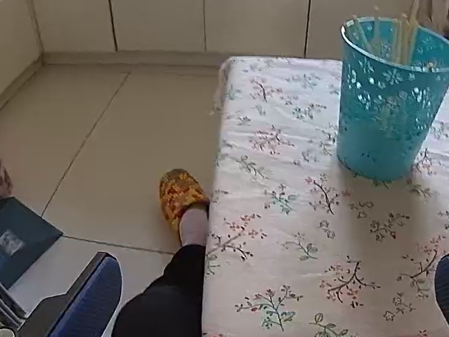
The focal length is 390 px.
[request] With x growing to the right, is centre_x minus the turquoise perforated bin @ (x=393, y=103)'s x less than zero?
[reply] yes
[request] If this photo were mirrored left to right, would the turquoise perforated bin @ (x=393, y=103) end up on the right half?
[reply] no
